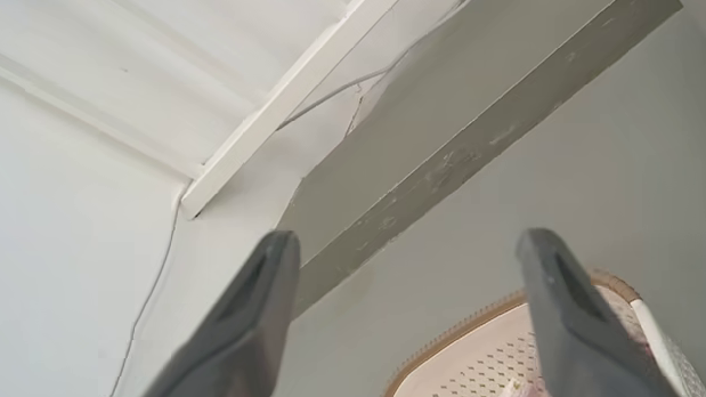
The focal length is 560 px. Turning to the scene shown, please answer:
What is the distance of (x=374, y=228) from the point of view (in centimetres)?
87.9

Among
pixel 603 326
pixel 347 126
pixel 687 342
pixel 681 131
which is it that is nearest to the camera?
pixel 603 326

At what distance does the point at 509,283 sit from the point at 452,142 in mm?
220

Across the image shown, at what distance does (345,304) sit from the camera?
91.7 cm

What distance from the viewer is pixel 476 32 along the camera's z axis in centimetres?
86.3

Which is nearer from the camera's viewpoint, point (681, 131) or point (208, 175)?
point (681, 131)

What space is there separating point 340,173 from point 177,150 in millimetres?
280

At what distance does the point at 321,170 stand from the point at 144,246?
1.116 ft

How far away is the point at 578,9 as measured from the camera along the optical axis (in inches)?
27.11

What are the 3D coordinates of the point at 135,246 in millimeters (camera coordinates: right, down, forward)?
(-371, 83, 987)

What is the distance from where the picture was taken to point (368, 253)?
91.6cm

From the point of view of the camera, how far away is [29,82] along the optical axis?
857mm

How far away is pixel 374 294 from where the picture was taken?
2.844 ft

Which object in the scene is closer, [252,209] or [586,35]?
[586,35]

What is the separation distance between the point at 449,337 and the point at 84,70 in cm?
74.8

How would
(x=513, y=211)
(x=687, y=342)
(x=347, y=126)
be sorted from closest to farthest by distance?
(x=687, y=342), (x=513, y=211), (x=347, y=126)

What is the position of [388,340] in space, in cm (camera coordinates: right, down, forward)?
(5.3, 20.0, 78.7)

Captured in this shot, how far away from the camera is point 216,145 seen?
3.333 ft

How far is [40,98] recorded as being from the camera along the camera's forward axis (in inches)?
34.17

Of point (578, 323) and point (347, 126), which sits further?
point (347, 126)

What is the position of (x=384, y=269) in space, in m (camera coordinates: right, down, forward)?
(0.053, 0.111, 0.876)

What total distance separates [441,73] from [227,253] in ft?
1.689

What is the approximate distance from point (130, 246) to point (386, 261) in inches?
17.49
